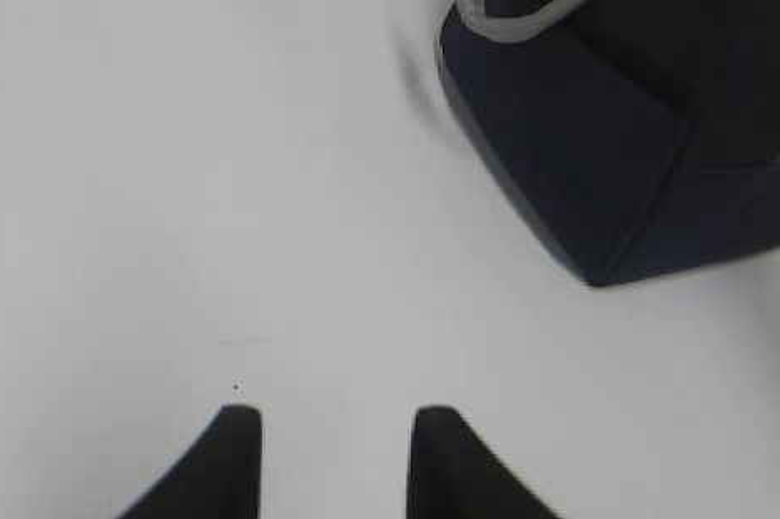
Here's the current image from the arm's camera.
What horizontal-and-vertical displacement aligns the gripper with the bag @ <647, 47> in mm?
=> right by 140 mm, up by 32 mm
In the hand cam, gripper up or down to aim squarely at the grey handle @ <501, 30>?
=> up
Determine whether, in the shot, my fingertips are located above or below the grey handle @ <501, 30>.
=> below
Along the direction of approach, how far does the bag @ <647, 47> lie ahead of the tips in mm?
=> 281 mm
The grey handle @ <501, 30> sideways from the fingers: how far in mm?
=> right by 88 mm
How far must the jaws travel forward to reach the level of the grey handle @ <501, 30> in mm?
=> 351 mm
